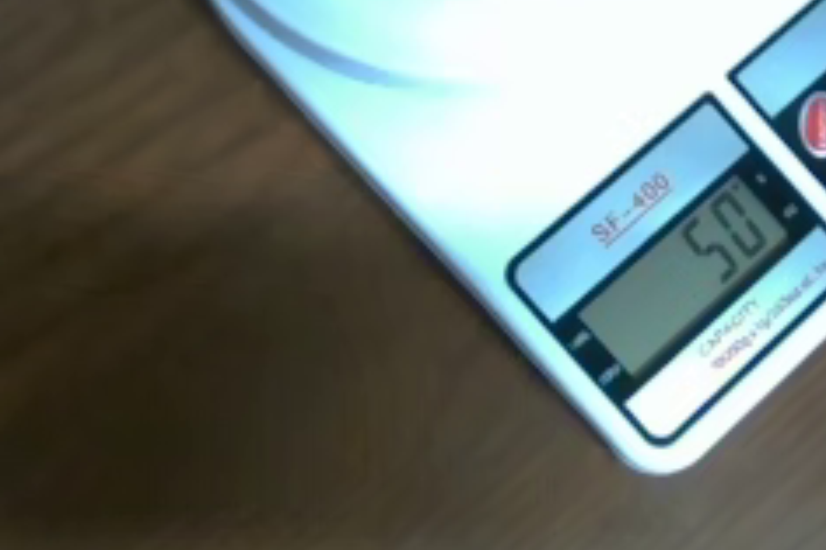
width of the display in scene ... 2 centimetres
direct distance the display near (x=722, y=243)–the scale near (x=677, y=127) ... 3 centimetres
